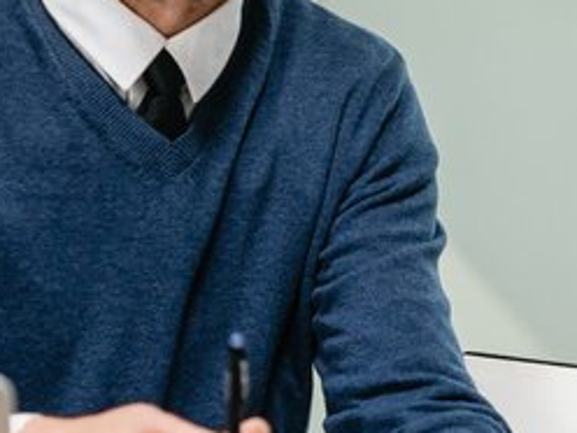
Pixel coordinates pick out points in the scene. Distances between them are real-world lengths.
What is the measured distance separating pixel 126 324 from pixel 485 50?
232 cm

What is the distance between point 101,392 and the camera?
210cm

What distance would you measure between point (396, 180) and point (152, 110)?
0.20 meters

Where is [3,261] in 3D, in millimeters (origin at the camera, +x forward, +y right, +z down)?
(2089, -212, 34)

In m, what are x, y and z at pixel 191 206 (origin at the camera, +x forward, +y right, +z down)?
(2.13, -0.07, -0.01)

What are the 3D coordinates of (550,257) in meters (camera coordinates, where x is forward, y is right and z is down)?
(4.37, 0.42, 0.06)

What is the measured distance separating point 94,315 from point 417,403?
0.90 feet

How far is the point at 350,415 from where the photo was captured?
2.02 meters

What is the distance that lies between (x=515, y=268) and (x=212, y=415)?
2.30 meters

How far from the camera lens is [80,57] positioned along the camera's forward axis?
2157 mm

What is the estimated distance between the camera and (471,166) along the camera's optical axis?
440 cm

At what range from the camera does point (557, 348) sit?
14.4 ft

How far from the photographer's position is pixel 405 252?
211 centimetres

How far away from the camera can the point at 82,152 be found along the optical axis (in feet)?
6.95

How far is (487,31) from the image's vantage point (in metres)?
4.34

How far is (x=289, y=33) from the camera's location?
2222mm
